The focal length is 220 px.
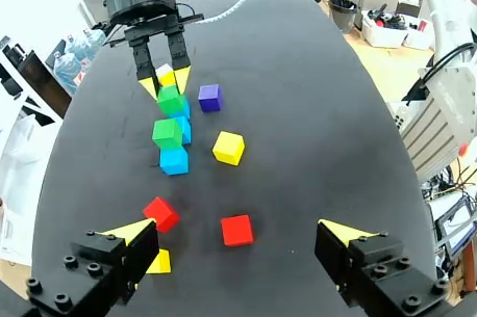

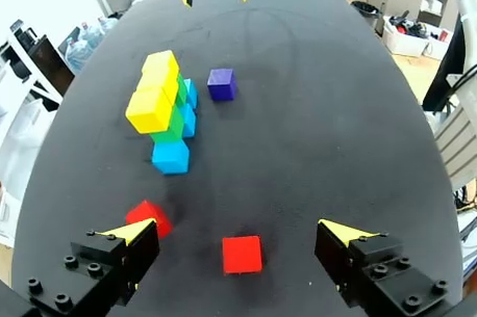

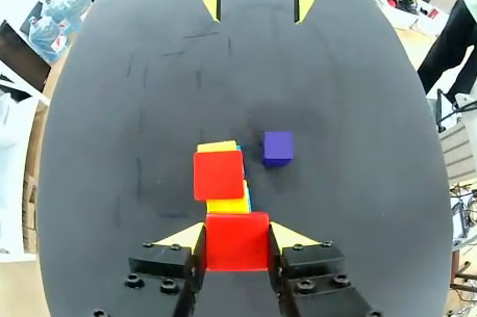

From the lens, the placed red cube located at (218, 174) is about 13.1 cm away.
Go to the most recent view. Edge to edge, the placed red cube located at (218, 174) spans 3.0 cm.
